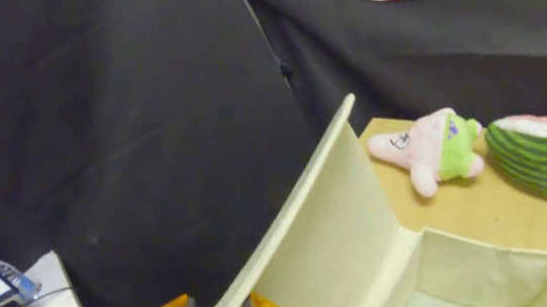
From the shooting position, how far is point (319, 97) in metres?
1.080

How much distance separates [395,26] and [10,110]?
103.8 centimetres

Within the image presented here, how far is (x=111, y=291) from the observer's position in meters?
0.909

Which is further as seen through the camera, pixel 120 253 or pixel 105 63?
pixel 120 253

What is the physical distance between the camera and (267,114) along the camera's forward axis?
1052 mm

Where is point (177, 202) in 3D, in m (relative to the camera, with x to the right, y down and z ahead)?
(-0.291, 0.173, 0.972)

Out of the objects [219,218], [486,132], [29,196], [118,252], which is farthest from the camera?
[219,218]

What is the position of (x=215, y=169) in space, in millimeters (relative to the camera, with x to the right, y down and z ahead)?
(-179, 56, 1009)

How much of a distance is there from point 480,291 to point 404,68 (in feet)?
2.216

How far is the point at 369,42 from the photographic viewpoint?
2.759 feet

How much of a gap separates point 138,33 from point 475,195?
3.005 feet

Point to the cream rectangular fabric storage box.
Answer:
[515,304]

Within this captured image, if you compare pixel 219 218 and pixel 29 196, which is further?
pixel 219 218

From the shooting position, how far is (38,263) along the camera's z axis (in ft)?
2.589

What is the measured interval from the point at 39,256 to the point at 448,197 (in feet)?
3.698

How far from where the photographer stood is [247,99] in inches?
39.74

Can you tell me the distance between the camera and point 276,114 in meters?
1.069

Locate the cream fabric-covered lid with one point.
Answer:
[308,244]

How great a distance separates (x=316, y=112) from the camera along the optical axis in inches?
44.65
